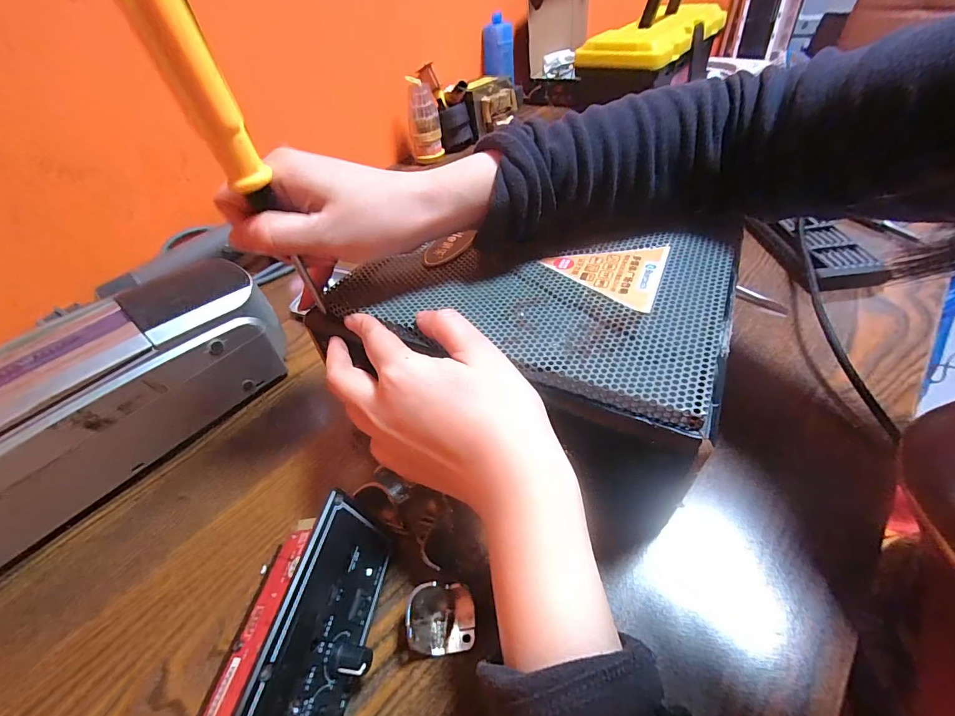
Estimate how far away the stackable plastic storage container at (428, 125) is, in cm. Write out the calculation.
Endpoints: (416, 77), (429, 163)
Real size ≈ 14.2 cm
Apparent size = √((429 - 416)² + (163 - 77)²) = 87 px
Focal length ≈ 410 px
Depth = focal length × real size / apparent size = 410 × 14.2 / 87 = 66.9 cm
